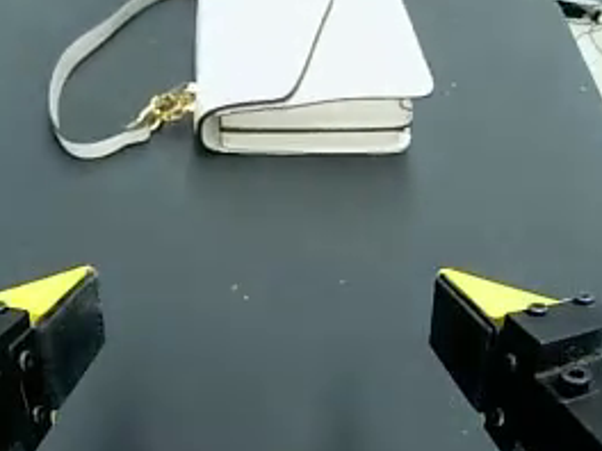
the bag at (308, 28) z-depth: 27.0 cm
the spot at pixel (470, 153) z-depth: 31.2 cm
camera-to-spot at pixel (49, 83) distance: 30.6 cm
